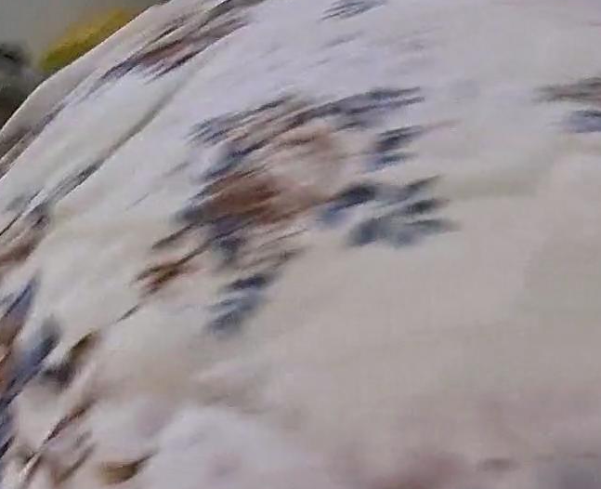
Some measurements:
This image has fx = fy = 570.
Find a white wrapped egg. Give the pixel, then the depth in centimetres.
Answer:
I can't answer that: there isn't a white wrapped egg in the photo.
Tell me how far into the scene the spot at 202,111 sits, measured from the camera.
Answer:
48.9 cm
